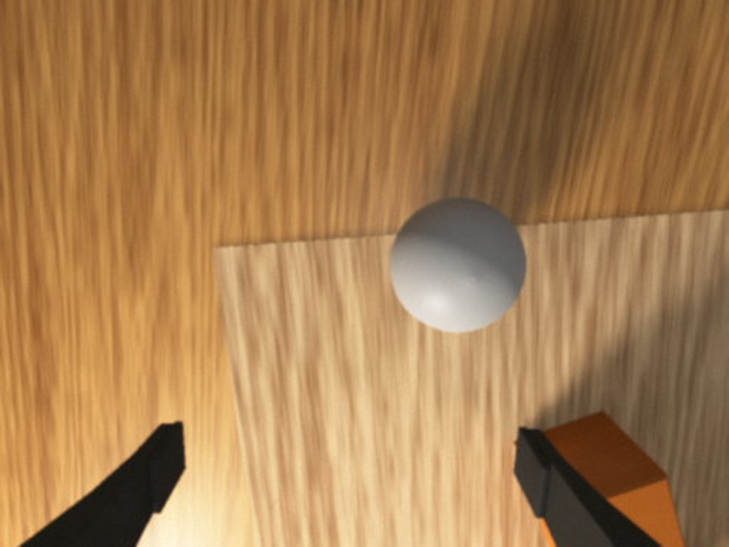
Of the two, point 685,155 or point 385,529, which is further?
point 385,529

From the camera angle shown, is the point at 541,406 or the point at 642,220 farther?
the point at 541,406

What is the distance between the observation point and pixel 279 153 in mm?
219

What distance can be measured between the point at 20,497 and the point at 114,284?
0.134 metres

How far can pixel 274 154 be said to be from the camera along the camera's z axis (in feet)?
0.720

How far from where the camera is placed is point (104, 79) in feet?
0.691

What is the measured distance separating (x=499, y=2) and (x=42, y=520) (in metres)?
0.348

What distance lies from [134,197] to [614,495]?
0.815 ft

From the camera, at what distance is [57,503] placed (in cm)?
25.8

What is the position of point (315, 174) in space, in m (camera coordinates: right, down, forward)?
(-0.023, -0.046, 0.222)

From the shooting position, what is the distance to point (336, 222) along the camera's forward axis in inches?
8.94

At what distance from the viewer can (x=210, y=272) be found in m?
0.231

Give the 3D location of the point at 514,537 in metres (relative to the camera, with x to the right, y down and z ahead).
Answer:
(0.084, 0.148, 0.268)

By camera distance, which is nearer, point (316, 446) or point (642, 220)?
point (642, 220)

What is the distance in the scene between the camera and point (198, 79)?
0.211 metres

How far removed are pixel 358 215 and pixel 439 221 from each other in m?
0.055

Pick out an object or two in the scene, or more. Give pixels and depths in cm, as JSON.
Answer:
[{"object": "ball", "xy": [457, 264], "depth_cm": 17.5}]

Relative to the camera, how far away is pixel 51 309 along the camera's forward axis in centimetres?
23.3
